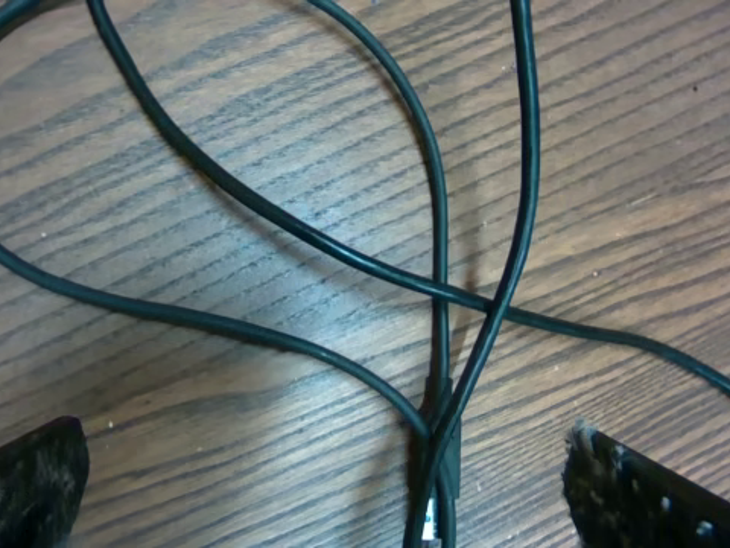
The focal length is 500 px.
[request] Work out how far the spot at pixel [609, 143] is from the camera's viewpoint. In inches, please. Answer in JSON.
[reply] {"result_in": 7.6}
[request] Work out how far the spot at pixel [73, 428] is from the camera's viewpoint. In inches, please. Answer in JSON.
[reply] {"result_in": 3.4}
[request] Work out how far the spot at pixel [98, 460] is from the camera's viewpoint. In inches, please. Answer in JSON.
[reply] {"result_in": 5.3}
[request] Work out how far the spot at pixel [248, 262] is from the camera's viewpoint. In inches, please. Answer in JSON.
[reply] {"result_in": 6.0}
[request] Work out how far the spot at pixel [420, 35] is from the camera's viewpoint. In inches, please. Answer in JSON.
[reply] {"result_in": 7.0}
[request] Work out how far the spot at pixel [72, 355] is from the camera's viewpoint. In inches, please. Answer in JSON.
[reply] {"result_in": 5.4}
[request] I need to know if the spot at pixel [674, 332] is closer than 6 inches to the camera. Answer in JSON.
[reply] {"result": false}
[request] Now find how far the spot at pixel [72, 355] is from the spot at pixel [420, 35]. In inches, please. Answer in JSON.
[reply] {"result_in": 6.1}
